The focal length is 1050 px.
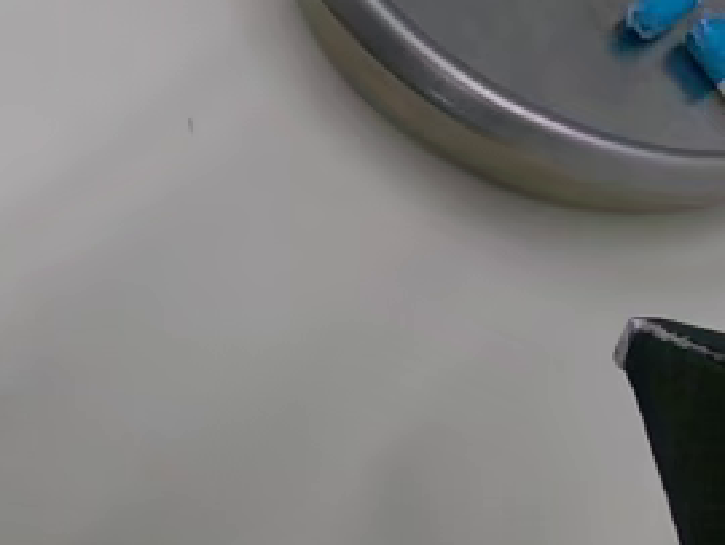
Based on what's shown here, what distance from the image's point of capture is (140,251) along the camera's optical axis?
0.156 m

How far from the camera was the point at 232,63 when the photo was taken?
0.172 metres

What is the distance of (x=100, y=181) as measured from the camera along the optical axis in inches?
6.25

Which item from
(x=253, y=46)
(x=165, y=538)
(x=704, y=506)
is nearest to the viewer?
(x=704, y=506)

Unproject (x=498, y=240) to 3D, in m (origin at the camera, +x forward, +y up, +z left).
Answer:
(0.172, 0.005, -0.021)

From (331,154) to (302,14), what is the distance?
2.6 centimetres

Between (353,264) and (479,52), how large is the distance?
0.151 ft

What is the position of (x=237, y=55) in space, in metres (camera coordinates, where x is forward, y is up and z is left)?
(0.173, 0.036, 0.021)

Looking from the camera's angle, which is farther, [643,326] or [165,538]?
[165,538]

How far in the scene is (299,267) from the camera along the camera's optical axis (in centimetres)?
16.2

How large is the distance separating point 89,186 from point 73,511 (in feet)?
0.163

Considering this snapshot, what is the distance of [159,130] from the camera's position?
16.4cm

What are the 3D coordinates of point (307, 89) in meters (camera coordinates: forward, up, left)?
(0.174, 0.030, 0.010)

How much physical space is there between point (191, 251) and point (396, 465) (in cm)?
4.4

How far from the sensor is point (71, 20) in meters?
0.167

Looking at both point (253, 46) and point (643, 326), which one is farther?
point (253, 46)

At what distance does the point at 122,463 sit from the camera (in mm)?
144

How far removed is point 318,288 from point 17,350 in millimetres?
46

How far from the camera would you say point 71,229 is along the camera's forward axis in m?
0.154

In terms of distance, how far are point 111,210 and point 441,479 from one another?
0.063 metres

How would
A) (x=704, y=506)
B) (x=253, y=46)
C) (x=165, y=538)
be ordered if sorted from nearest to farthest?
(x=704, y=506), (x=165, y=538), (x=253, y=46)

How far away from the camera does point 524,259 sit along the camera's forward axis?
0.172 metres
